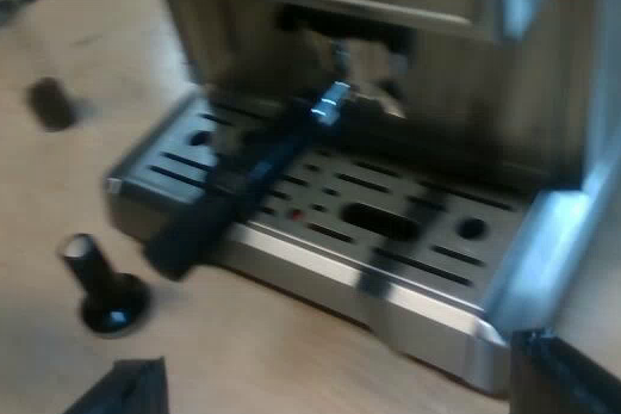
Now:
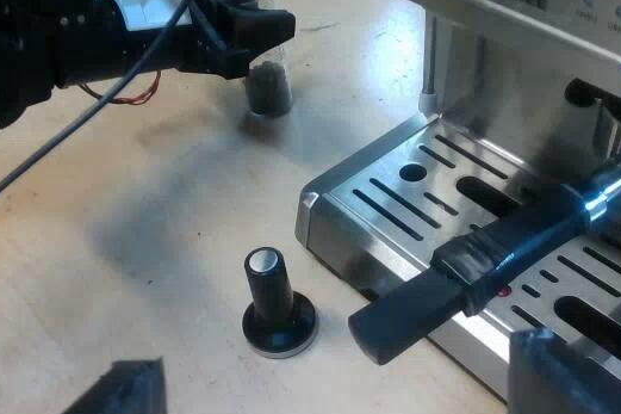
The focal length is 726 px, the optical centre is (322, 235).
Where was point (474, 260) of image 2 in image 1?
[235, 174]
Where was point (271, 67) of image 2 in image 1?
[49, 82]
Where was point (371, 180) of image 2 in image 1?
[163, 154]
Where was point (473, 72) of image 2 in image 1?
[225, 36]
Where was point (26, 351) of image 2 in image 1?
out of view
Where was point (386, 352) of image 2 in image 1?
[178, 270]
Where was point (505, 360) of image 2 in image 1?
[310, 269]
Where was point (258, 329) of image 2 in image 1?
[95, 316]
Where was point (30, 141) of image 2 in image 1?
out of view
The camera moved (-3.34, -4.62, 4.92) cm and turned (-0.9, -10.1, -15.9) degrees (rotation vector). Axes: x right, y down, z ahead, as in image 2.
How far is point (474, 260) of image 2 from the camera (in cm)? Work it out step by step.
Match in image 1: (235, 174)
Lens distortion: small
Without the rotation = (235, 174) rotated by (0.9, 10.1, 15.9) degrees = (383, 159)
Parallax in y = 159 − 260 = -101 px
Pixels from centre = 159 − 235 = -76 px
Depth = (focal length × move down − pixels from centre × move ahead) / parallax = (726 × (-4.62) − (-76) × 4.92) / (-101) = (-3354.12 − (-373.92)) / (-101) = -2980.2 / (-101) = 29.5 cm
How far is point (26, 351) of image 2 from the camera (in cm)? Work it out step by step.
Match in image 1: out of view, so can't triangulate
Depth by eye ≈ 50.8 cm
